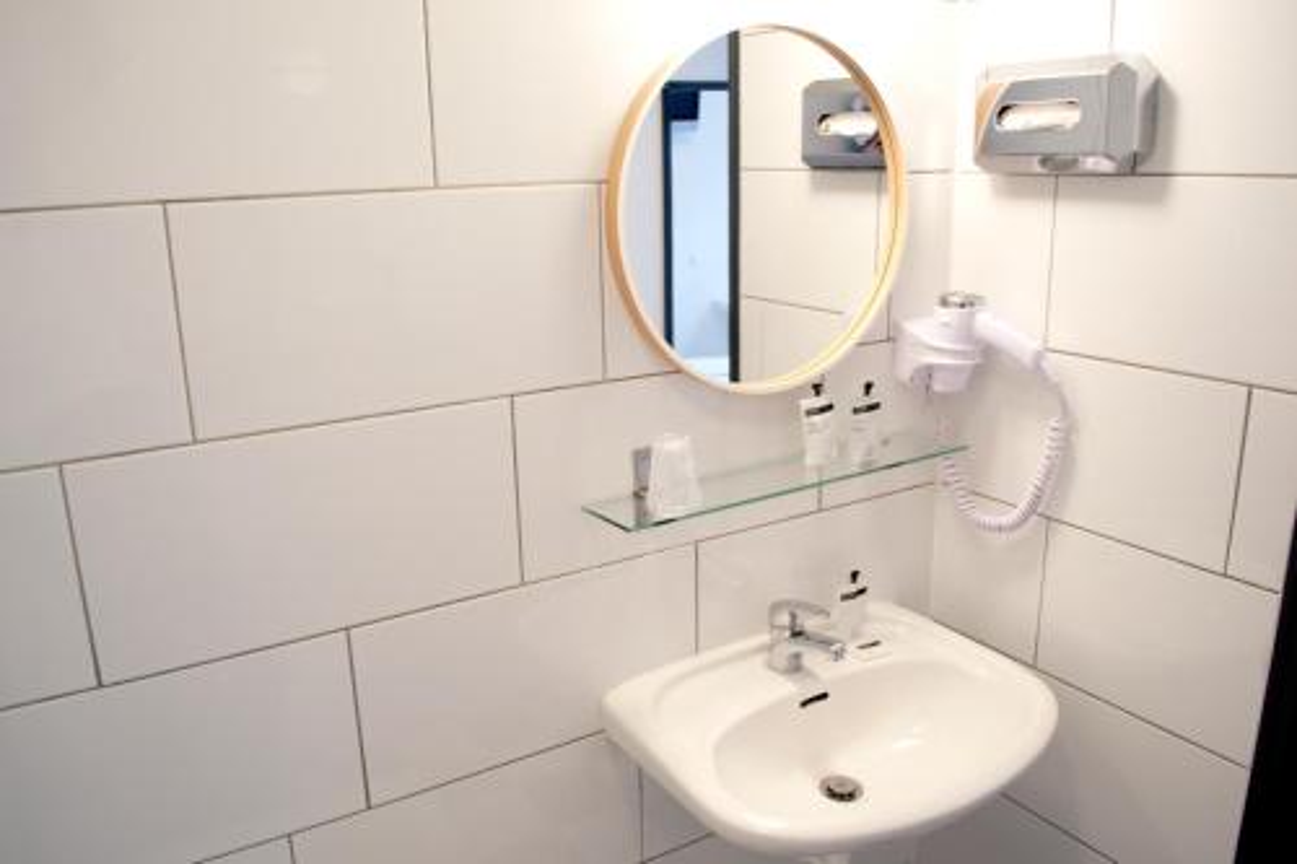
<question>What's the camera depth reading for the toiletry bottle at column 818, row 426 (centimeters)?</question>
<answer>Close to 212 centimetres.</answer>
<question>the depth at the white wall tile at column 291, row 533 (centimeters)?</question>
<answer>184 centimetres or so.</answer>
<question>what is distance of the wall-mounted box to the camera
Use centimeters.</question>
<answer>Roughly 202 centimetres from the viewpoint.</answer>
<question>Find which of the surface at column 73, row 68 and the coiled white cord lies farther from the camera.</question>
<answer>The coiled white cord is deeper.</answer>
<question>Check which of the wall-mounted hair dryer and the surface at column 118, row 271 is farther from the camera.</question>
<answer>The wall-mounted hair dryer is deeper.</answer>
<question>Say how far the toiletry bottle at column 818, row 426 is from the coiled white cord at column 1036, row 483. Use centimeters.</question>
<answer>~33 centimetres</answer>
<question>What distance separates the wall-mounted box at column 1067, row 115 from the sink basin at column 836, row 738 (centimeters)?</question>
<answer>Looks like 93 centimetres.</answer>
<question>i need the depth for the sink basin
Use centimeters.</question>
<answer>It's 219 centimetres away.</answer>
